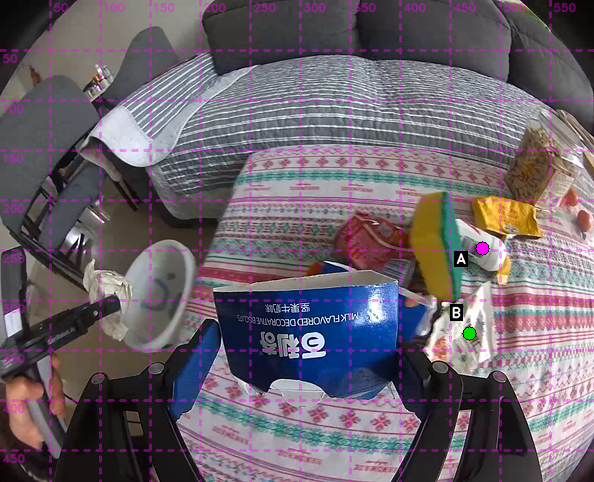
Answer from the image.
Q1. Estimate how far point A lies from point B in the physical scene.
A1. 8.5 cm.

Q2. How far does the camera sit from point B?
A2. 16.1 cm.

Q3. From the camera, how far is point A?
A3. 17.4 cm.

